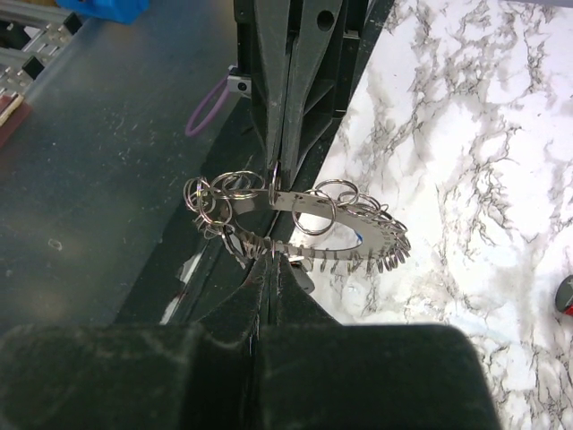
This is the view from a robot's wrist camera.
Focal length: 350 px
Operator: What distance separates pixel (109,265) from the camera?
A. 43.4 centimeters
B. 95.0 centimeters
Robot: A.
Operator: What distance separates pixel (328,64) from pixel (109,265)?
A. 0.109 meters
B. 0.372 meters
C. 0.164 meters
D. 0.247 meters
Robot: B.
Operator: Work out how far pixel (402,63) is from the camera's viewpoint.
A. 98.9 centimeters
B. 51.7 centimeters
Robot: B.
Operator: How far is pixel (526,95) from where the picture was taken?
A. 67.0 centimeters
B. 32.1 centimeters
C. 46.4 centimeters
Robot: C.
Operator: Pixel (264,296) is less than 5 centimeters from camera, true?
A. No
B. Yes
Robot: A.
